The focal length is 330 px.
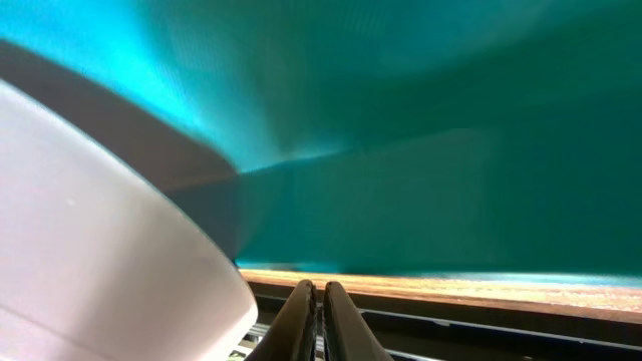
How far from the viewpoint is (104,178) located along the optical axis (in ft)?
0.284

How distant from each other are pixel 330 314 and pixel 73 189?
0.239ft

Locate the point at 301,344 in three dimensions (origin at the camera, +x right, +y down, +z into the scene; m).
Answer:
(-0.003, 0.032, 0.062)

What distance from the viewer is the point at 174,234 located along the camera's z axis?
9.2 cm

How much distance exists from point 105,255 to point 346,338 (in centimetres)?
6.8

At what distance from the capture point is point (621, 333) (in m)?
0.092

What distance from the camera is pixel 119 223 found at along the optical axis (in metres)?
0.087

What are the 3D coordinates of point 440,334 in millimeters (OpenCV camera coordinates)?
(45, 57, 119)

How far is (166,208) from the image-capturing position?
0.298ft

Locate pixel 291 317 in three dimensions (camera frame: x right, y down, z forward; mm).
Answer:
(-6, 30, 70)

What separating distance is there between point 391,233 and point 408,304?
1.46 inches

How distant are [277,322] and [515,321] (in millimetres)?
83

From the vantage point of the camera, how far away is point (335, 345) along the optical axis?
0.202 ft

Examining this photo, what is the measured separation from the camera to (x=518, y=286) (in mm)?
95

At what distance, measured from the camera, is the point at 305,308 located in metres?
0.075

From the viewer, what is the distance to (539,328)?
10.2 cm
